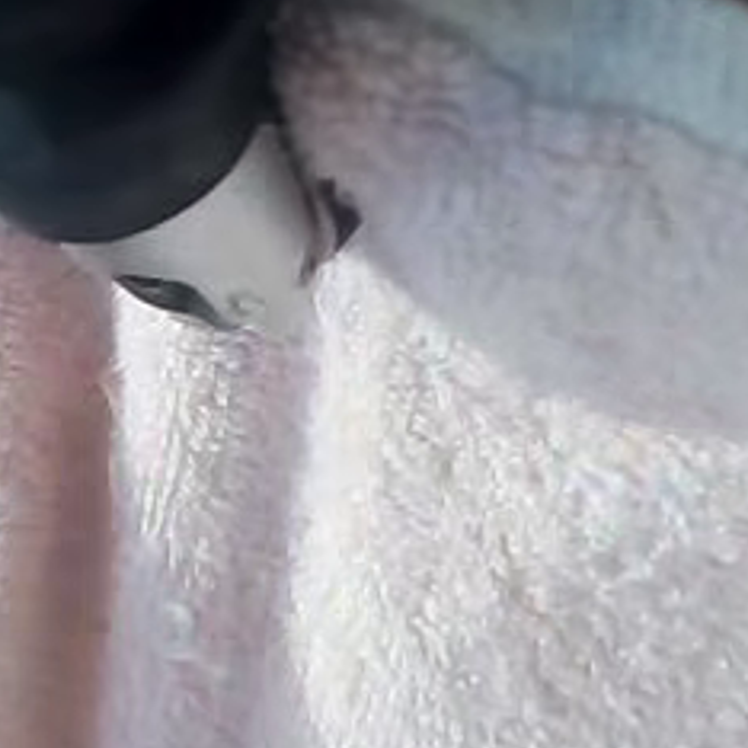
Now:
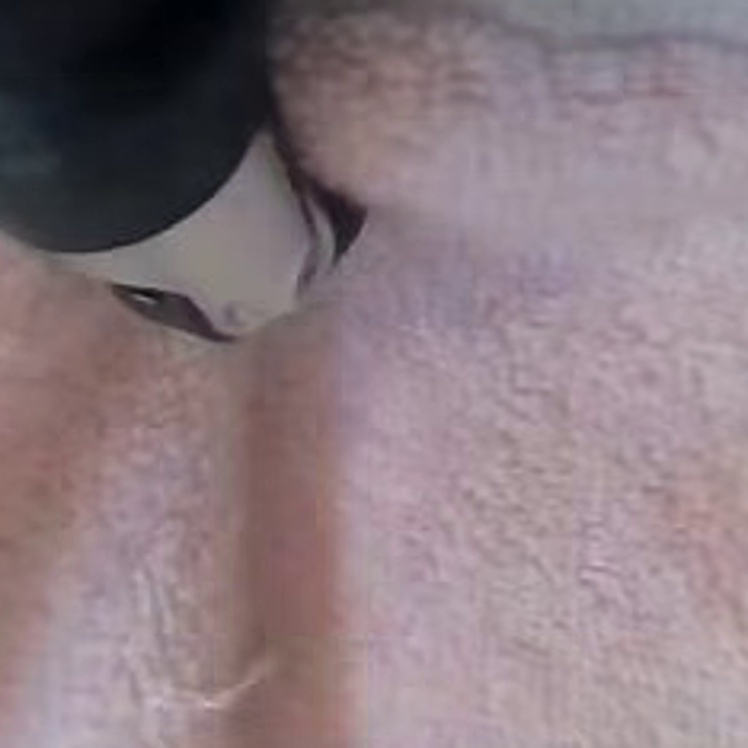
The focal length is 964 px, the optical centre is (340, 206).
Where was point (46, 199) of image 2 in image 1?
on the gripper
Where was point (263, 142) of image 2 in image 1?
on the gripper
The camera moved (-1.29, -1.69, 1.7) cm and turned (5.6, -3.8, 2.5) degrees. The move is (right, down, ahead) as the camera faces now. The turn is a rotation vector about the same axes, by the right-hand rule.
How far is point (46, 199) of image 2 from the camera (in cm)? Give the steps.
In image 1: it moves with the camera, so can't triangulate
Depth ~ 7.6 cm
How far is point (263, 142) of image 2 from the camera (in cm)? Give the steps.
In image 1: it moves with the camera, so can't triangulate
Depth ~ 9.2 cm
